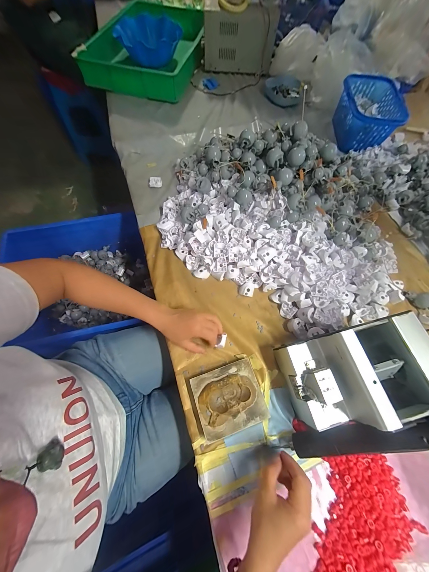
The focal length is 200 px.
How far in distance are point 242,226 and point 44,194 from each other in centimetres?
209.6

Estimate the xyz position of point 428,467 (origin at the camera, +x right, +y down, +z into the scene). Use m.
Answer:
(0.381, 0.323, 0.356)

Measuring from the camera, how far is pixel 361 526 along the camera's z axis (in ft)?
1.01

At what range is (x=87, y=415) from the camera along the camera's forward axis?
0.26 m

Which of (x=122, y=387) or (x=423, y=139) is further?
(x=423, y=139)

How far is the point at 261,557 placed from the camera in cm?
23.5

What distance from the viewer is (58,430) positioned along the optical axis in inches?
8.84

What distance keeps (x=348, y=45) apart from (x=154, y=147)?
0.82 metres

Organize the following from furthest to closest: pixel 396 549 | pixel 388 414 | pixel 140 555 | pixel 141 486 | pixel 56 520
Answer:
1. pixel 140 555
2. pixel 141 486
3. pixel 396 549
4. pixel 388 414
5. pixel 56 520

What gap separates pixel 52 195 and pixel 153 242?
183.0 cm

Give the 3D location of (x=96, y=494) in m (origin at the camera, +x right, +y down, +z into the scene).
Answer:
(-0.135, 0.237, 0.228)

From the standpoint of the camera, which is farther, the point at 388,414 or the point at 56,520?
the point at 388,414

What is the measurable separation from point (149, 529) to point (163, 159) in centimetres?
117.8

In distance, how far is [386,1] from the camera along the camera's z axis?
864 millimetres

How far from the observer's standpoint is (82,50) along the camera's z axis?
82.9cm

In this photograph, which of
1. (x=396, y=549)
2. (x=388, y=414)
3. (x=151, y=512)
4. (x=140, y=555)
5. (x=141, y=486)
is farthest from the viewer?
(x=151, y=512)

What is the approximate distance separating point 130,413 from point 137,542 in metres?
0.59

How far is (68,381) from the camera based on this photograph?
25.6cm

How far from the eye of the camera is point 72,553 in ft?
0.60

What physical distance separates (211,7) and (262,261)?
1.02m

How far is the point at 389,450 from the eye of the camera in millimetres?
270

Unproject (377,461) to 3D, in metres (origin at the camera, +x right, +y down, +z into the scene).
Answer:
(0.278, 0.300, 0.342)

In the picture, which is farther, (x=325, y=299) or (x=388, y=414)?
(x=325, y=299)
